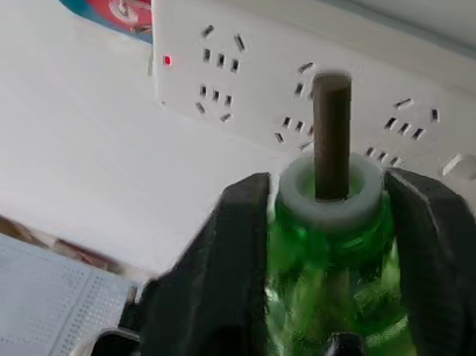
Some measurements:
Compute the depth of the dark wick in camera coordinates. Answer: Approx. 0.085 m
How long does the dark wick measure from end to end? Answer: Approx. 0.025 m
